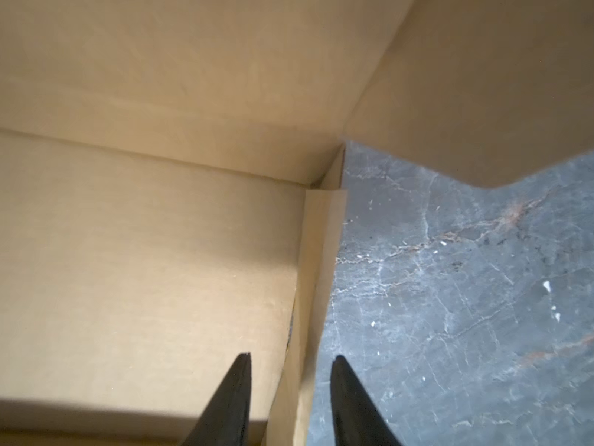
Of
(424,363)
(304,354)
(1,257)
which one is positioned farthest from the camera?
(424,363)

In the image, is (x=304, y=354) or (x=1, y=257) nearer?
(x=304, y=354)

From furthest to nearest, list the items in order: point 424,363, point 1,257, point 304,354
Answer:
point 424,363 > point 1,257 > point 304,354

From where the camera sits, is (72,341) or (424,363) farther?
(424,363)

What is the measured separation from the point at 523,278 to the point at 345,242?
0.131 m

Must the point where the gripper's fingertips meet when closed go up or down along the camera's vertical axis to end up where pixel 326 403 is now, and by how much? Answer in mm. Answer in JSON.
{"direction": "down", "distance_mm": 62}

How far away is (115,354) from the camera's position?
14.3cm

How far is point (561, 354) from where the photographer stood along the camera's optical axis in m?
0.188

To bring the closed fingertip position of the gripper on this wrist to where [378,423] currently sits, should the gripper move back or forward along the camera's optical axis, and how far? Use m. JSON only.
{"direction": "back", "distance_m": 0.033}

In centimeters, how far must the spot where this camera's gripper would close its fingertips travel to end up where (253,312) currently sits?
6.4

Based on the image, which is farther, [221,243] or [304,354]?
[221,243]

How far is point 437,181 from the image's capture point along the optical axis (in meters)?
0.161

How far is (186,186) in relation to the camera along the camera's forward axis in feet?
0.474

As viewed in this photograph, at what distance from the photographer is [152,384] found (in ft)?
0.481

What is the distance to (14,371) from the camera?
13.7cm

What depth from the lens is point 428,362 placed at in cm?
17.4

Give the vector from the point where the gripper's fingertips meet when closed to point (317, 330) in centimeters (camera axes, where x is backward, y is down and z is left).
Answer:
(-0.9, -0.9, -1.2)

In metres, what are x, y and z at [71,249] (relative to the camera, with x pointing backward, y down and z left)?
(-0.138, 0.014, 0.127)

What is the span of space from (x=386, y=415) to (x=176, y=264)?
0.170m

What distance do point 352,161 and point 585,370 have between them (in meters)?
0.231

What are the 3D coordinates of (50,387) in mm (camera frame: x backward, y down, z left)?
(-140, 89, 142)

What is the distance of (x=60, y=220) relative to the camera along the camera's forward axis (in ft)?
0.445

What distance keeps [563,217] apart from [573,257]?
28 mm

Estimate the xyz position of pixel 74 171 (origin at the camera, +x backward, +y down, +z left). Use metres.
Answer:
(-0.134, -0.026, 0.121)

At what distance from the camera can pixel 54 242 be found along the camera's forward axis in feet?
0.446

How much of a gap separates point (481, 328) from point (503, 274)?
0.038 metres

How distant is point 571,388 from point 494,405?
0.063 meters
